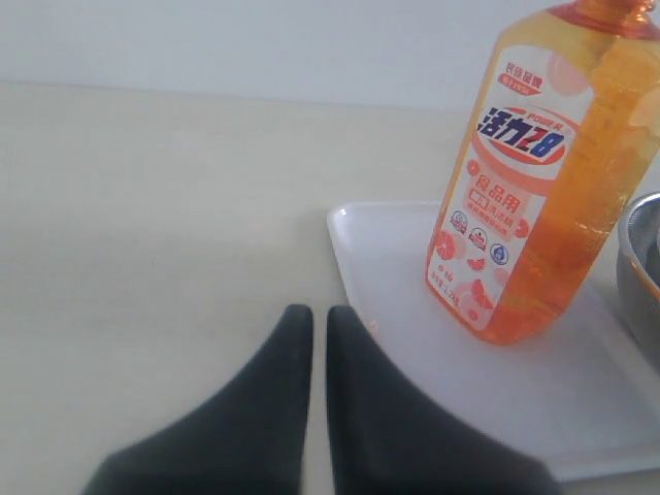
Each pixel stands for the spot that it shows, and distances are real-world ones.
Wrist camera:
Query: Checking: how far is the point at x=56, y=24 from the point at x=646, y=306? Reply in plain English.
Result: The point at x=56, y=24 and the point at x=646, y=306 are 24.3 inches apart.
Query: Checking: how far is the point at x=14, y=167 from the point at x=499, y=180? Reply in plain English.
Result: The point at x=14, y=167 and the point at x=499, y=180 are 16.6 inches apart.
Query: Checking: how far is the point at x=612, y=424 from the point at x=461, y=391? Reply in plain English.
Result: The point at x=612, y=424 and the point at x=461, y=391 are 3.3 inches apart.
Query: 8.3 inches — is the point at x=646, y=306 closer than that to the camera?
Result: no
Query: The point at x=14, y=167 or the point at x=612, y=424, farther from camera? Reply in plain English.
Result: Ranking the point at x=14, y=167 and the point at x=612, y=424 by depth, the farther comes out as the point at x=14, y=167.
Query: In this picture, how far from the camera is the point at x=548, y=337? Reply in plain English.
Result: The point at x=548, y=337 lies at roughly 13.6 inches from the camera.
